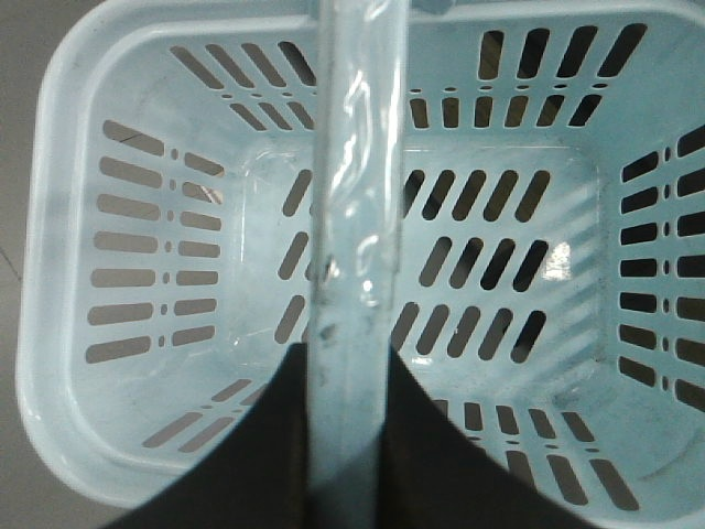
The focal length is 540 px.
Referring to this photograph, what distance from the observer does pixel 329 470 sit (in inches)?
3.35

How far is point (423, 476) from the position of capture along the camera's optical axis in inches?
2.71

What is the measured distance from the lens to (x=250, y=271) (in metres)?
0.350

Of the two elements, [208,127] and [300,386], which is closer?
[300,386]

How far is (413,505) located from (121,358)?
9.04 inches

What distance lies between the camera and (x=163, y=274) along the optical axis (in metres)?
0.295

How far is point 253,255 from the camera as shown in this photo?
351 millimetres

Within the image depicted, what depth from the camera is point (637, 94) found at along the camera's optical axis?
0.790 feet

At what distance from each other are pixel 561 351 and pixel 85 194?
0.850 feet

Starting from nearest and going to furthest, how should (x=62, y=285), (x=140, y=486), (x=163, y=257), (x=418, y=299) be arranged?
(x=140, y=486)
(x=62, y=285)
(x=163, y=257)
(x=418, y=299)

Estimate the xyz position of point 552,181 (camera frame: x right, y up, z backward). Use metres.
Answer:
(0.124, 0.035, -0.315)

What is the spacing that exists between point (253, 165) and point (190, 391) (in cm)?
14.6

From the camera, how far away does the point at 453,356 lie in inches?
12.64

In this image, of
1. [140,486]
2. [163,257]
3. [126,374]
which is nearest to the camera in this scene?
[140,486]

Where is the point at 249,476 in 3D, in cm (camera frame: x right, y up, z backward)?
(-1.1, -3.0, -6.9)

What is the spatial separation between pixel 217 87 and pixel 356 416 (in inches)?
8.90

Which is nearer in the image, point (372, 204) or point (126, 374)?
point (372, 204)

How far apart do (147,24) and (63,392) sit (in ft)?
0.515

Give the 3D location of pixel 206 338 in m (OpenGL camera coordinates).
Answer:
(-0.079, -0.058, -0.329)

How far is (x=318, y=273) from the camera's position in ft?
0.295

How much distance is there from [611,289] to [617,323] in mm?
19

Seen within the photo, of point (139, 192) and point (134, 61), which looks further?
point (139, 192)

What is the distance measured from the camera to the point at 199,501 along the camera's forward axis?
6.3 cm
